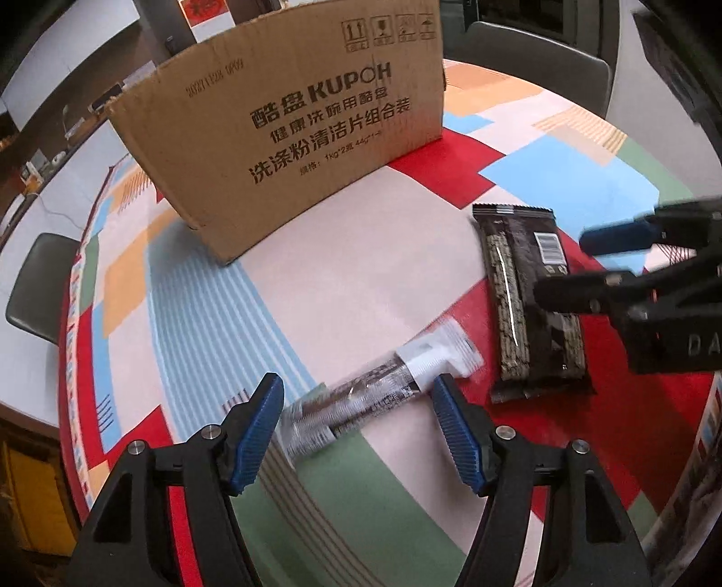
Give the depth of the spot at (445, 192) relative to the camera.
19 cm
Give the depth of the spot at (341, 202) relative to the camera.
20 cm
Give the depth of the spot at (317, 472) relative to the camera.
12 cm
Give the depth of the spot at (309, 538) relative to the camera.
10 cm
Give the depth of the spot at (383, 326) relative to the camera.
15 cm
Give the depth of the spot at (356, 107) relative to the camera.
15 cm
